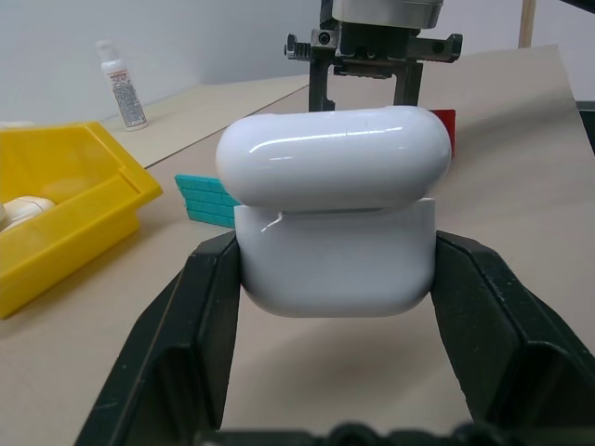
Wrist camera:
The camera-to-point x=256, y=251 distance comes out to 89 millimetres.
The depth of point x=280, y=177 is 74 millimetres.
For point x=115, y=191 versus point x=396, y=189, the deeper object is point x=115, y=191.
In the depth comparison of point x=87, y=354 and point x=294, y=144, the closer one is point x=294, y=144.
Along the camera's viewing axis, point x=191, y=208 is 251 millimetres out.
